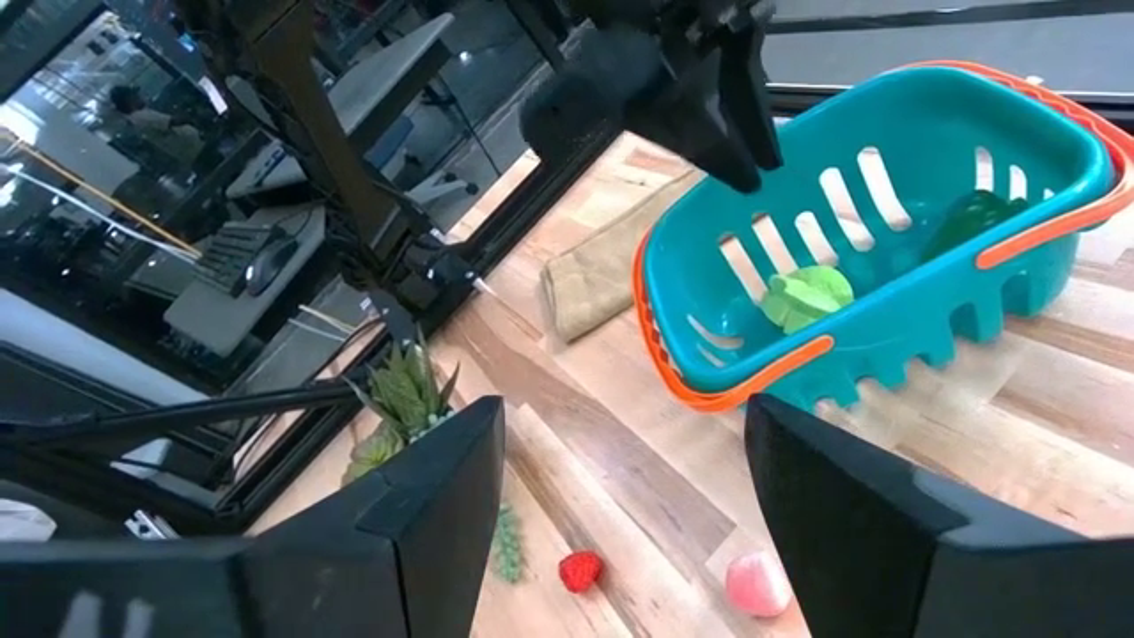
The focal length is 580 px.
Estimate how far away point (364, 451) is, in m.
0.462
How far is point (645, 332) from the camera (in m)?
0.356
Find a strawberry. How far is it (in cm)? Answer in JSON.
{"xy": [580, 567], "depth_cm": 35.8}
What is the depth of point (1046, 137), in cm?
28.1
